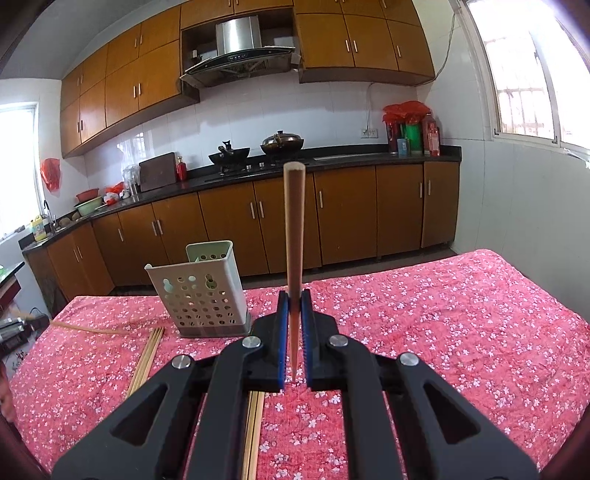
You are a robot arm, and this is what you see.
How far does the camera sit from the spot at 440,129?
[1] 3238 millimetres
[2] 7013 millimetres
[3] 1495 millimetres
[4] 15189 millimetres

[3]

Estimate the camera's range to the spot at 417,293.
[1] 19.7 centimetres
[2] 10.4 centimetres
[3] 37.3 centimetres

[3]

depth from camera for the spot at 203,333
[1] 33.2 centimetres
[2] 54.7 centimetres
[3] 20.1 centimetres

[1]

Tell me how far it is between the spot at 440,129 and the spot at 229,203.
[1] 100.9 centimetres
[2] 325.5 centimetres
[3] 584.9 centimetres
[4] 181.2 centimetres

[4]

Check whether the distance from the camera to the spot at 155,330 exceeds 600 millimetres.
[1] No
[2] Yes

[1]

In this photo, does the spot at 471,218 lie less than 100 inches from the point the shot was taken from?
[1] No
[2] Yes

[2]

